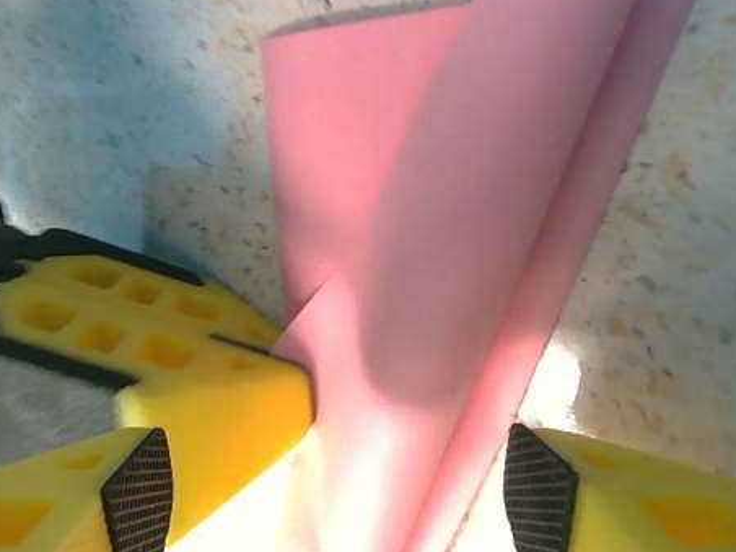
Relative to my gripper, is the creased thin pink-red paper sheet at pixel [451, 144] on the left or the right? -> Right
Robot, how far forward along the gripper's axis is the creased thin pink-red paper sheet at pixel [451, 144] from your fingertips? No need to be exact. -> 2 centimetres
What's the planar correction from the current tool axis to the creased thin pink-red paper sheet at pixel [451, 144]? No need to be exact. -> 2 centimetres right / 4 centimetres up
